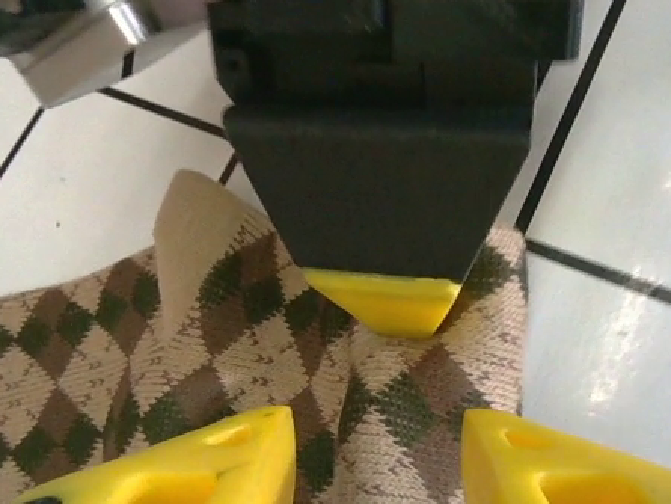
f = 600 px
Compute the depth of the argyle sock at (x=71, y=338) in camera coordinates.
=> The camera is 20.0 cm from the argyle sock at (x=71, y=338).
Which sits in front relative to the camera, the spot at pixel (x=389, y=406) or the spot at pixel (x=664, y=104)?
=> the spot at pixel (x=389, y=406)
Could you tell me how far apart the spot at pixel (x=605, y=230) and the argyle sock at (x=71, y=338) really are?
=> Best guess: 16.8 cm.
In this picture, how far from the camera is the spot at pixel (x=386, y=367)?
=> That's 13.7 cm.
Could you tell me how far apart the spot at pixel (x=83, y=347) and the spot at pixel (x=386, y=367) really are?
=> Estimated: 11.0 cm.
What's the z-distance of the spot at pixel (x=8, y=415) from the camera?
=> It's roughly 19.8 cm from the lens.
